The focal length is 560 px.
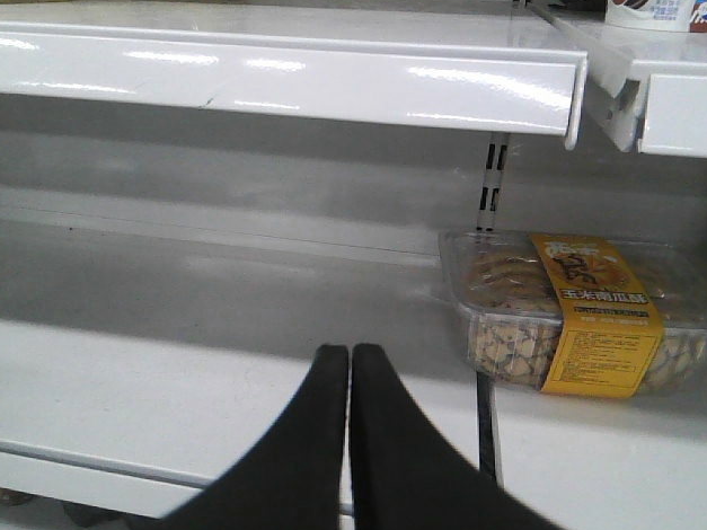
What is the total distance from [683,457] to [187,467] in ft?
1.202

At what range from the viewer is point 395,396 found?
9.4cm

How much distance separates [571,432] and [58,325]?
484mm

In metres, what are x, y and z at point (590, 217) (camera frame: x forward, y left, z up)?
(0.608, -0.257, 0.052)

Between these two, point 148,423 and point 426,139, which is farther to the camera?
point 426,139

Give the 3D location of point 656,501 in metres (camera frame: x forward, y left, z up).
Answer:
(0.393, -0.208, -0.162)

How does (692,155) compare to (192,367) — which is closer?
(692,155)

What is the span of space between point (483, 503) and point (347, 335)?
489 mm

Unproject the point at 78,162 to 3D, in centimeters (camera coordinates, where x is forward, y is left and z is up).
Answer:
(70.9, 35.0, 13.0)

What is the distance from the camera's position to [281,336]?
54.8cm

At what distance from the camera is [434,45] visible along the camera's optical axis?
237 millimetres

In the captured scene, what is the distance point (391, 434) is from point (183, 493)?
362mm

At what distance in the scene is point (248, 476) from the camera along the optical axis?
0.071 meters

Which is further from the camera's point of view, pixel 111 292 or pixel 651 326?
pixel 111 292

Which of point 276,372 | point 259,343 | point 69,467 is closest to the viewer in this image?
point 69,467

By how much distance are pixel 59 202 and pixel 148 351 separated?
1.115 ft

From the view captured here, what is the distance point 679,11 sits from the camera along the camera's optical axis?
0.299m

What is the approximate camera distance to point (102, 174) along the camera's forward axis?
27.94 inches

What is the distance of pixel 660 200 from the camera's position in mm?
586

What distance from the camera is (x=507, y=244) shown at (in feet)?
1.776

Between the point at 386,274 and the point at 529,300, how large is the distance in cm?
23.1

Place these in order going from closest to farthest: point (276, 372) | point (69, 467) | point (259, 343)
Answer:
point (69, 467) < point (276, 372) < point (259, 343)

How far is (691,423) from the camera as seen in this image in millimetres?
457
